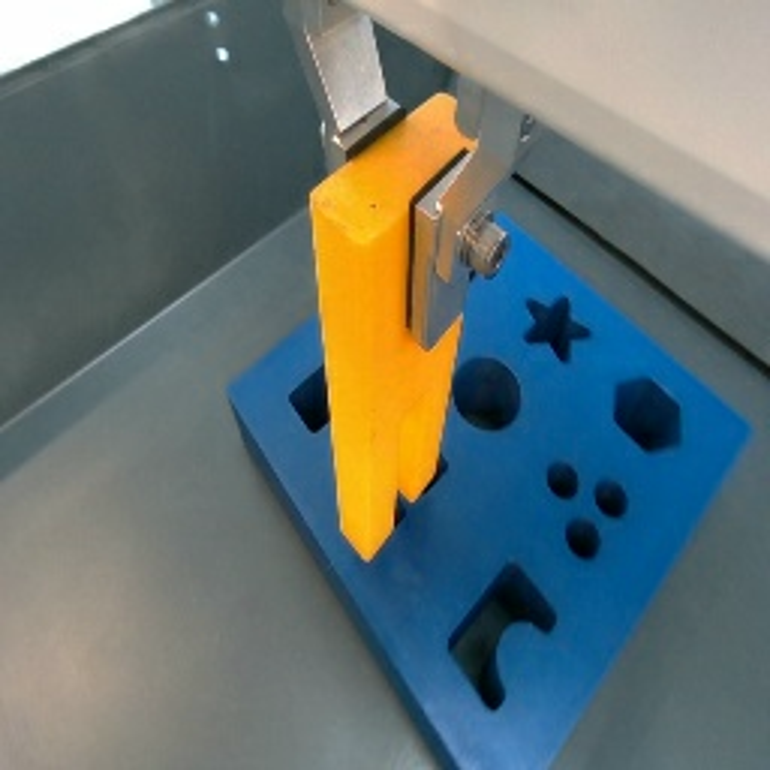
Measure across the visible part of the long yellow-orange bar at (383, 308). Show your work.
Real span ≈ 14.7 cm
Edge pixels: (375, 552), (389, 134)
Span in the image = sqrt((389 - 375)^2 + (552 - 134)^2) = 418 px
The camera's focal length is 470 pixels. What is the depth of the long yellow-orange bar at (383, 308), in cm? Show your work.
Distance from the camera = focal length * real span / span in the image = 470 * 14.7 / 418 = 16.5 cm
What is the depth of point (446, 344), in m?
0.17
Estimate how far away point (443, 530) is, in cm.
25.1
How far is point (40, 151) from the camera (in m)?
0.30
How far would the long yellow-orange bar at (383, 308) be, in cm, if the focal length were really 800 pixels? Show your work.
Distance from the camera = focal length * real span / span in the image = 800 * 14.7 / 418 = 28.1 cm
